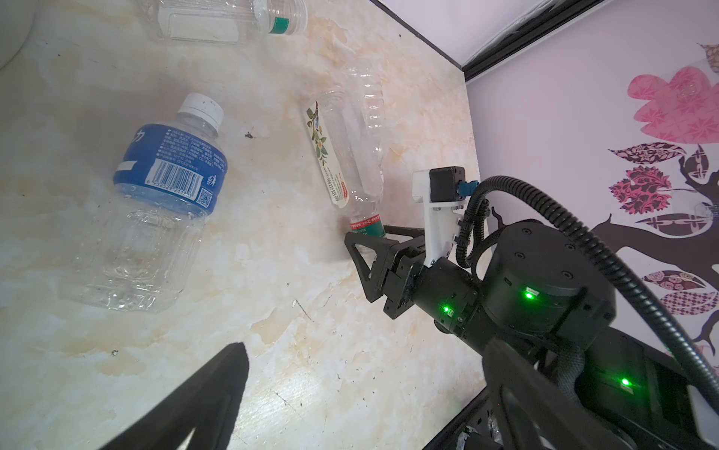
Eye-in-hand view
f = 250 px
Lateral offset direction of the blue-label bottle seen at (155, 203) relative to the TCP: left or right? Tell me briefly.
Left, no doubt.

Forward distance along the tool axis, fingertips to the blue-label bottle seen at (155, 203)? No need to be exact. Tell me briefly.
5 inches forward.

